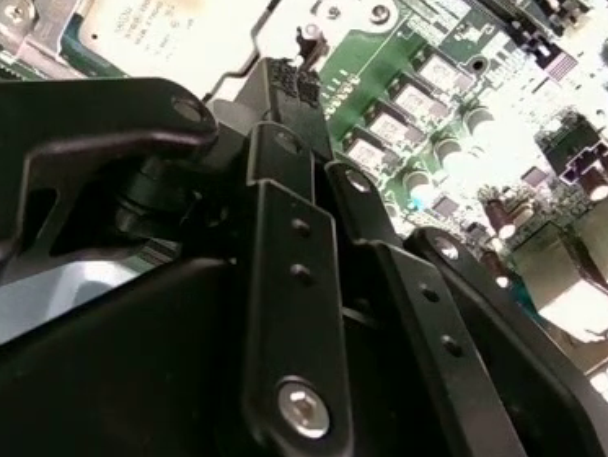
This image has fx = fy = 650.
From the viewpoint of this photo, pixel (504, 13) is 17.7 centimetres away.
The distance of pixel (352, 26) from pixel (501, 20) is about 3.9 centimetres.
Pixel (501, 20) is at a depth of 17.7 centimetres.
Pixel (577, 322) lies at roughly 21.1 centimetres from the camera.
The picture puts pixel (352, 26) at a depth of 17.7 centimetres.
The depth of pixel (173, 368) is 7.4 centimetres.
